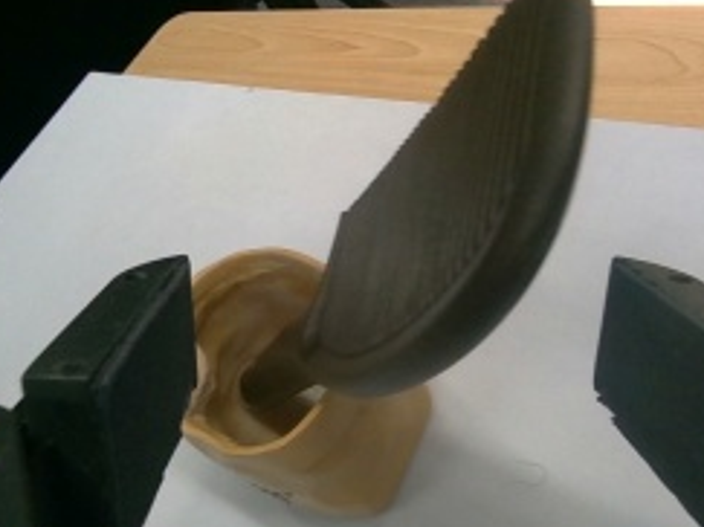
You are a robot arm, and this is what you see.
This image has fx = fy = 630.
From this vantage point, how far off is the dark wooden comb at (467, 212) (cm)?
8.4 cm
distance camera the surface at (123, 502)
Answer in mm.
72 mm
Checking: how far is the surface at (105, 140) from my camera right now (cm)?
45.5 cm
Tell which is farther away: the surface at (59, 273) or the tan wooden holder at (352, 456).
the surface at (59, 273)
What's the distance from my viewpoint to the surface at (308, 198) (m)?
0.334 m
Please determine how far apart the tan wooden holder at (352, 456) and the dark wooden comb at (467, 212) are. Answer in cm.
12.6 cm
